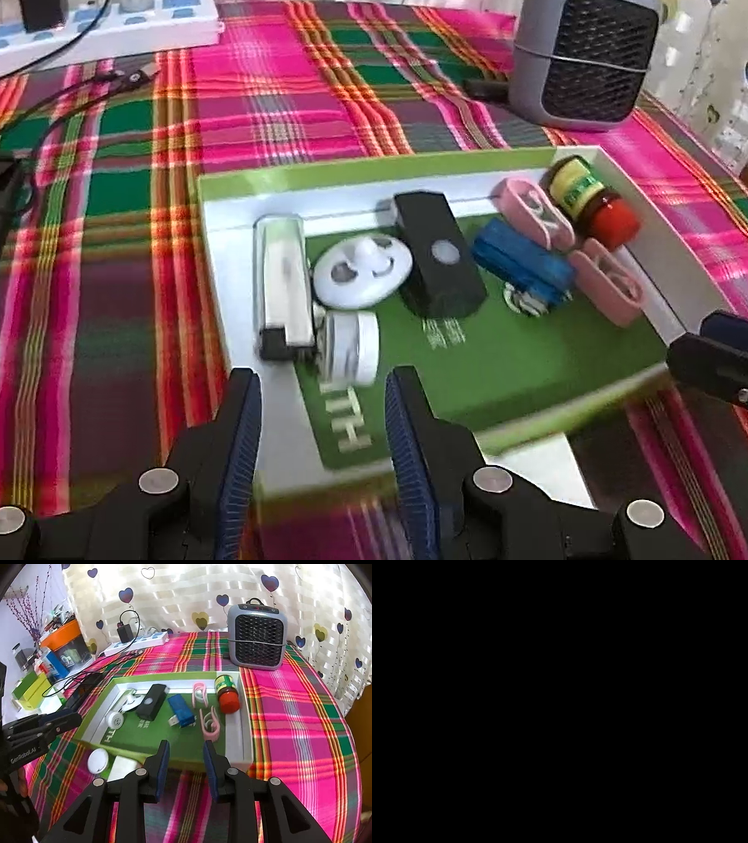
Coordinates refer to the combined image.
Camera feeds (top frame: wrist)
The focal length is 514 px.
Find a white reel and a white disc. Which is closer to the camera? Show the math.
White reel: pixel (349, 347), depth ≈ 18.1 cm
White disc: pixel (362, 268), depth ≈ 21.0 cm
Compare the depths: 18.1 < 21.0
Answer: white reel
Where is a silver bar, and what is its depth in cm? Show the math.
Pixel: (282, 280)
Edges: (254, 289), (309, 286)
Apparent size = √((309 - 254)² + (289 - 286)²) = 55 px
Actual size ≈ 2.3 cm
Distance from the camera = focal length × actual size / apparent size = 514 × 2.3 / 55 = 21.5 cm
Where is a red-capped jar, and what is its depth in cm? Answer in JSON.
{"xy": [591, 201], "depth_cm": 25.5}
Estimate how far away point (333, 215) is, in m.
0.258
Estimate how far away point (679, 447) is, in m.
0.180
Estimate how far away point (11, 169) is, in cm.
25.3
